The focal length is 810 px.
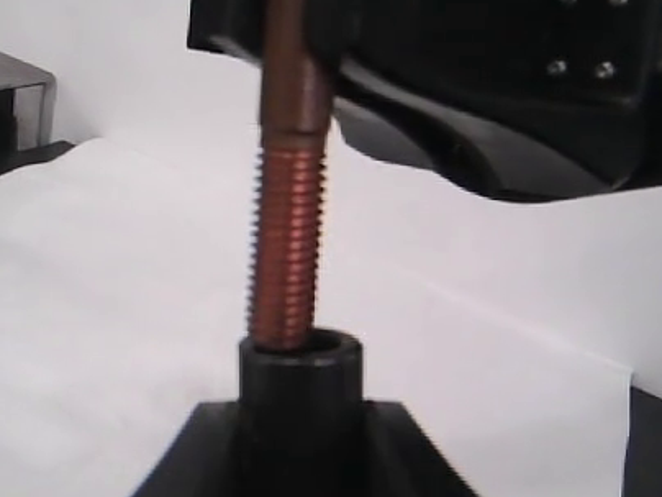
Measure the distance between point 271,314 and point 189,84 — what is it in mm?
720

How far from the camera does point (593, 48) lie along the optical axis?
0.407 ft

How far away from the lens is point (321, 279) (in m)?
0.714

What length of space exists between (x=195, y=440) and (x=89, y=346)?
46.4 centimetres

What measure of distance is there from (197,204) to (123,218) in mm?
90

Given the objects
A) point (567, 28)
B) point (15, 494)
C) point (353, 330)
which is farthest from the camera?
point (353, 330)

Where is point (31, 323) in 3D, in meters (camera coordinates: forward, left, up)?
(0.542, 0.203, -0.051)

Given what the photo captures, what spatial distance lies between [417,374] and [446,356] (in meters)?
0.047

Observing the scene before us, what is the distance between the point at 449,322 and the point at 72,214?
1.121 ft

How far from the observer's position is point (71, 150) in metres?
0.817

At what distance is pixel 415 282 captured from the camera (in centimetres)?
75.9

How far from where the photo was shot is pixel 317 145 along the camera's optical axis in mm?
102

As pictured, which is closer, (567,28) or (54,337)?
(567,28)

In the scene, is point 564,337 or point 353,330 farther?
point 564,337

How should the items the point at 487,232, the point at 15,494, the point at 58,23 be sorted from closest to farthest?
the point at 15,494, the point at 487,232, the point at 58,23

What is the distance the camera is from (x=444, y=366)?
642 millimetres

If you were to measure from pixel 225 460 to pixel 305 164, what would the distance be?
3.7 cm

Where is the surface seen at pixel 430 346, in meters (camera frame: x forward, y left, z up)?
(0.664, -0.080, -0.080)

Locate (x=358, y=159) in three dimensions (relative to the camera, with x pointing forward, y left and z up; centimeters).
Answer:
(75.3, -2.5, 8.2)

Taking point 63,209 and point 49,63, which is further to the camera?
point 49,63

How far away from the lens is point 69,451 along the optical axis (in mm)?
450

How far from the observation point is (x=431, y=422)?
1.871ft

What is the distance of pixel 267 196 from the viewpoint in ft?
0.336
